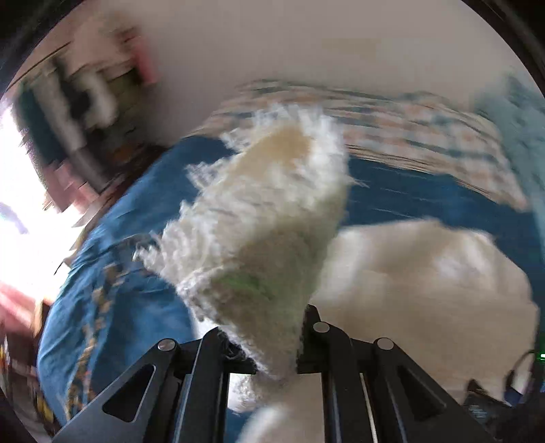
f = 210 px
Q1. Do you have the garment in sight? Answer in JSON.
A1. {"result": true}

